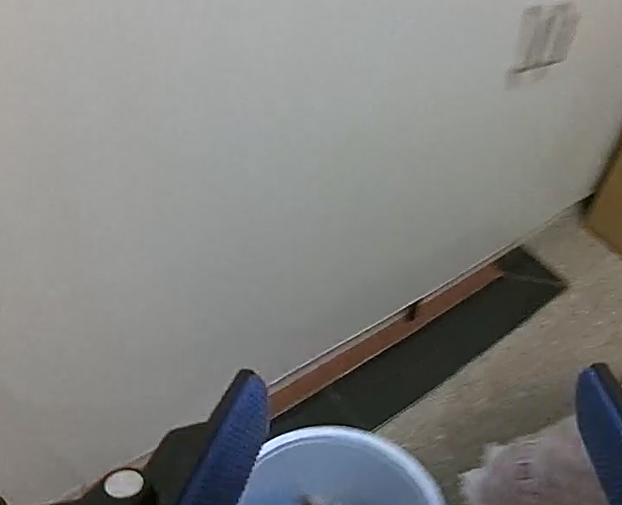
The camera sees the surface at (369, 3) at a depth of 17.8 inches.
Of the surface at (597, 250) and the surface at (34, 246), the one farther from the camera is the surface at (597, 250).
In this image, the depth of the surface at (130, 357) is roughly 22.8 inches.
